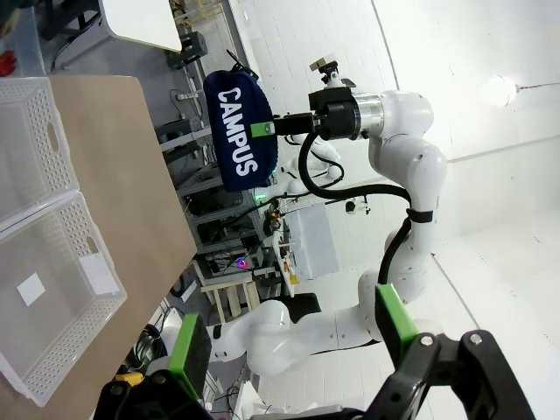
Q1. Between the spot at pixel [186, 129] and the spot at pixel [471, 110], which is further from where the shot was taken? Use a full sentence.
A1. Of the spot at pixel [471, 110] and the spot at pixel [186, 129], the camera is farther from the spot at pixel [471, 110].

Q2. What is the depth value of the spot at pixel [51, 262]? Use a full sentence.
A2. From where the picture was taken, the spot at pixel [51, 262] is about 0.44 metres away.

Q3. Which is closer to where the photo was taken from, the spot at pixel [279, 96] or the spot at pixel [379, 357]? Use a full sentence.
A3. Comparing the spot at pixel [279, 96] with the spot at pixel [379, 357], the nearer to the camera is the spot at pixel [379, 357].

